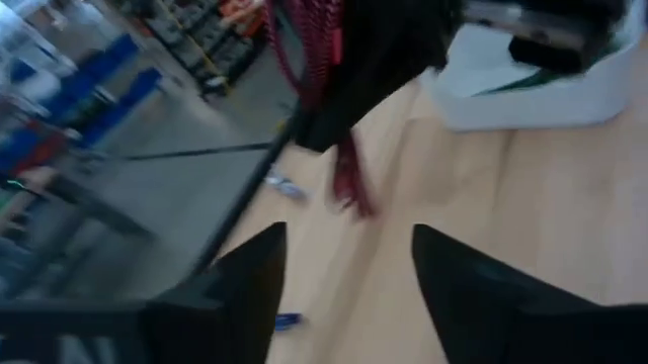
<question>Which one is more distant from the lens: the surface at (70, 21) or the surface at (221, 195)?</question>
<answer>surface at (70, 21)</answer>
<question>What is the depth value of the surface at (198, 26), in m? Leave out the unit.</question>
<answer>3.81</answer>
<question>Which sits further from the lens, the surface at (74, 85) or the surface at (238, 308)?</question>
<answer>surface at (74, 85)</answer>
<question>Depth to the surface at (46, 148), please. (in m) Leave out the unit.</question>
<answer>4.35</answer>
